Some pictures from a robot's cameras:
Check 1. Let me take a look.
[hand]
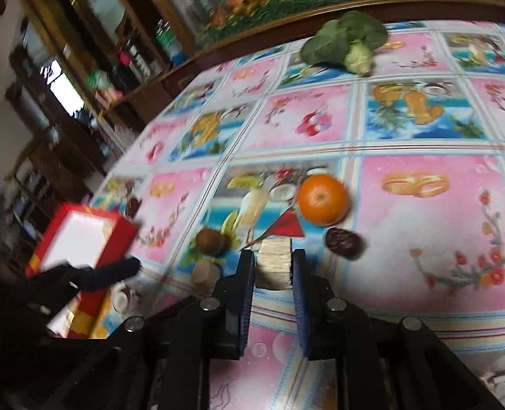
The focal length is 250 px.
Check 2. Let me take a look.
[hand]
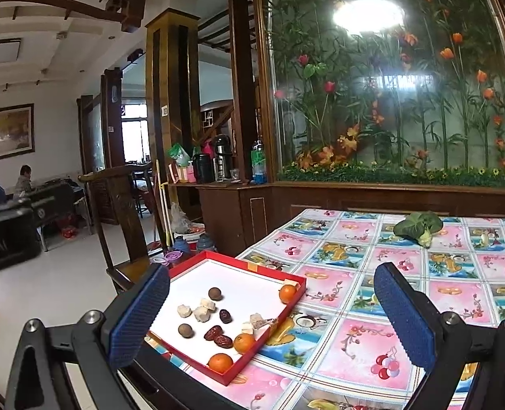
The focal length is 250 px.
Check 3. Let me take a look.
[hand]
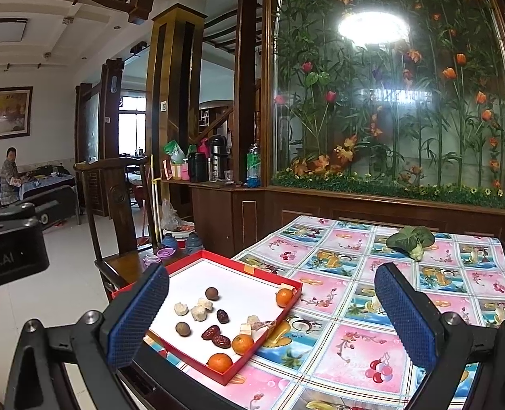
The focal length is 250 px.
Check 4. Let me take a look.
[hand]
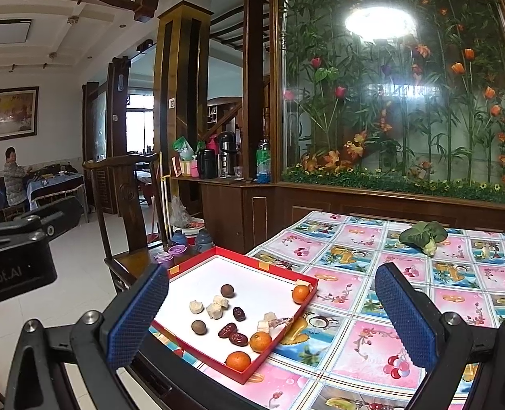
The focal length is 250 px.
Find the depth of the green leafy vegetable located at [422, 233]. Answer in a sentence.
From the lens, the green leafy vegetable located at [422, 233] is about 22.4 inches away.

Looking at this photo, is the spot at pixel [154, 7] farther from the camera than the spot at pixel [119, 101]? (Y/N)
N

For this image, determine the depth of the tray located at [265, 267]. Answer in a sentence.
Along the camera's viewing axis, the tray located at [265, 267] is 20.6 inches out.

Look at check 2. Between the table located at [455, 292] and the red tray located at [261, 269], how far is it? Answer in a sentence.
The direct distance between the red tray located at [261, 269] and the table located at [455, 292] works out to 16.1 inches.

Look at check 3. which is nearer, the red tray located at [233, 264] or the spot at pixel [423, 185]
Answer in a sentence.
Of the red tray located at [233, 264] and the spot at pixel [423, 185], the camera is closer to the red tray located at [233, 264].

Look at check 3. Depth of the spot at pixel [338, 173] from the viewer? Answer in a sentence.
Seen from the camera, the spot at pixel [338, 173] lies at a depth of 61.9 inches.

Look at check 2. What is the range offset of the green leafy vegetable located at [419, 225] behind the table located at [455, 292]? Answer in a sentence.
The difference in camera distance, the green leafy vegetable located at [419, 225] minus the table located at [455, 292], is 8.5 inches.

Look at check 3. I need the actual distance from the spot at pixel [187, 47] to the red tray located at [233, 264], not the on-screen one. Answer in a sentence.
The spot at pixel [187, 47] and the red tray located at [233, 264] are 96.0 inches apart.

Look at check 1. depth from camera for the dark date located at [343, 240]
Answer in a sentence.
The scene depth at the dark date located at [343, 240] is 5.6 inches.

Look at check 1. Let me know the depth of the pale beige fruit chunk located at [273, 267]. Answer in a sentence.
The depth of the pale beige fruit chunk located at [273, 267] is 4.4 inches.

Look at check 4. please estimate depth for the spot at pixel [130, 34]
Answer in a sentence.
The spot at pixel [130, 34] lies at roughly 102.5 inches from the camera.

